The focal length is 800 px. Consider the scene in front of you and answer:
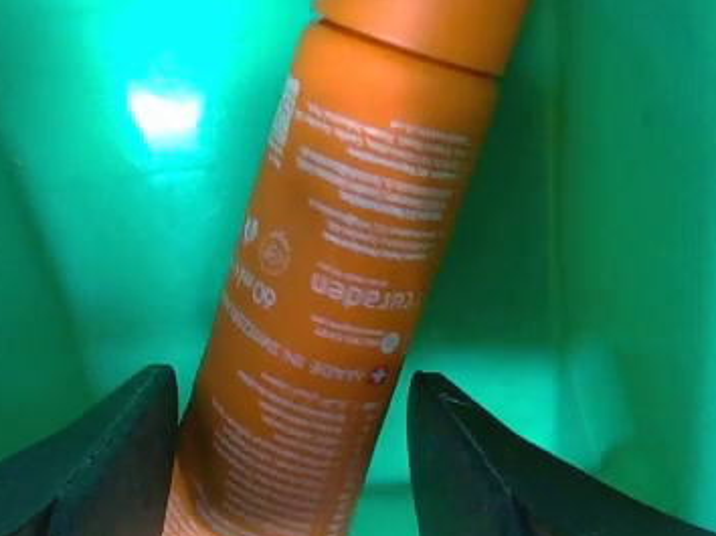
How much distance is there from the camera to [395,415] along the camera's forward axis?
0.587ft

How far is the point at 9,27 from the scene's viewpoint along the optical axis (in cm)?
14.0

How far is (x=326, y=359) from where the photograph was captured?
12.3cm

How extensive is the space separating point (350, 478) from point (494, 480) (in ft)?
0.160

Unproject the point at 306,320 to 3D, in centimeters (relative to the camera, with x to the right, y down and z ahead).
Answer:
(-0.8, 0.8, 12.1)

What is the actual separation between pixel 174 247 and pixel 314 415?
5.4 cm

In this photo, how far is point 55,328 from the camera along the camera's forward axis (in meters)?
0.167

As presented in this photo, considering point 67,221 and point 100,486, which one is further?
point 67,221

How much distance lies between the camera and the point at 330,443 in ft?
0.423

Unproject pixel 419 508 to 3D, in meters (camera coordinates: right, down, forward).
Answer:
(0.010, 0.040, 0.133)

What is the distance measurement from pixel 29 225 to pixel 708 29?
0.130 metres

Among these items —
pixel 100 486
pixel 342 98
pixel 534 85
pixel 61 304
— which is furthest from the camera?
pixel 61 304

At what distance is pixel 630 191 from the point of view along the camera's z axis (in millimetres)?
102

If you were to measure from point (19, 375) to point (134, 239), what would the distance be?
0.035 m

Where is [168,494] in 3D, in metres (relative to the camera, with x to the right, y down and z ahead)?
(-0.033, 0.039, 0.134)

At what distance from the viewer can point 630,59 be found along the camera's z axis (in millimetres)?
98

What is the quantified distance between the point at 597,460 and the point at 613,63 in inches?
2.76

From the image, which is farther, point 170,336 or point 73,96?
point 170,336

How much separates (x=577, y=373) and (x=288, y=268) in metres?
0.064

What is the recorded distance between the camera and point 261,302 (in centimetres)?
12.3

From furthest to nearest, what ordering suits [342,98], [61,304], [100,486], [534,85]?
1. [61,304]
2. [534,85]
3. [342,98]
4. [100,486]

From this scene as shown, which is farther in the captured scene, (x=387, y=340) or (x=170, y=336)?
(x=170, y=336)

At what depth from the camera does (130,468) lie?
10.5cm
